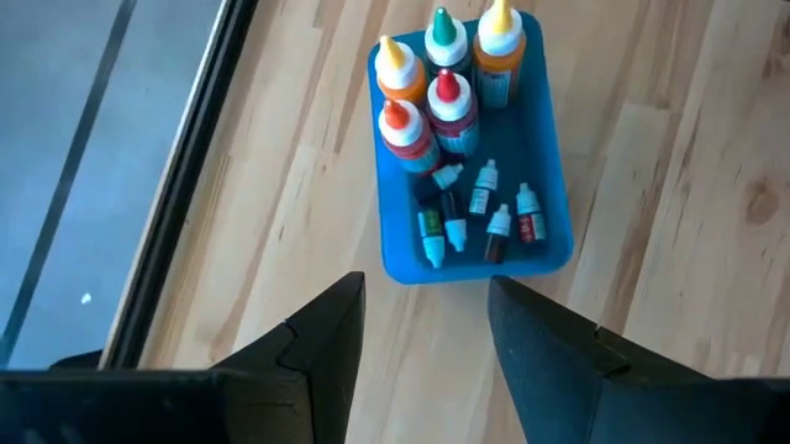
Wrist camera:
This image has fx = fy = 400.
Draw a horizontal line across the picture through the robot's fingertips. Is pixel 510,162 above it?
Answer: Yes
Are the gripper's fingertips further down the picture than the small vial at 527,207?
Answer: Yes
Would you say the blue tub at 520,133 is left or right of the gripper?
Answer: Right
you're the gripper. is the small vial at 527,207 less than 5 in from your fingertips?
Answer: No
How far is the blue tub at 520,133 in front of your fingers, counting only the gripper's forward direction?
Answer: 9 in
